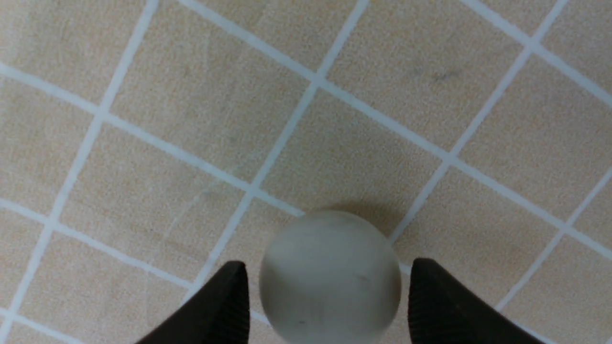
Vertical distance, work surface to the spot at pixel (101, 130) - 0.0cm
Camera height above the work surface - 12.7cm
